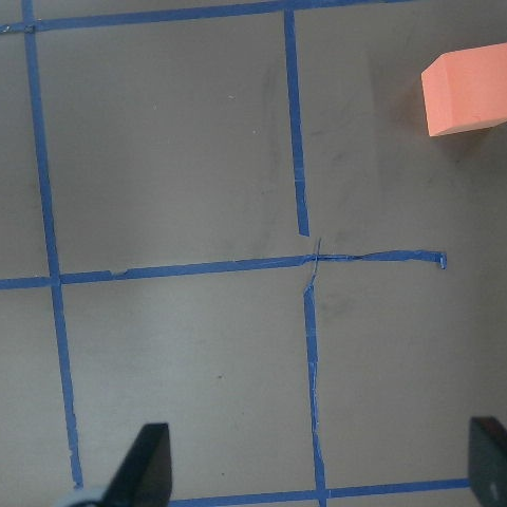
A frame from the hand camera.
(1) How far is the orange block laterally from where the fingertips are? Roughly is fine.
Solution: Right 144 mm
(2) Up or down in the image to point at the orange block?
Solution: Up
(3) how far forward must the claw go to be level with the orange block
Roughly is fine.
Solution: 265 mm
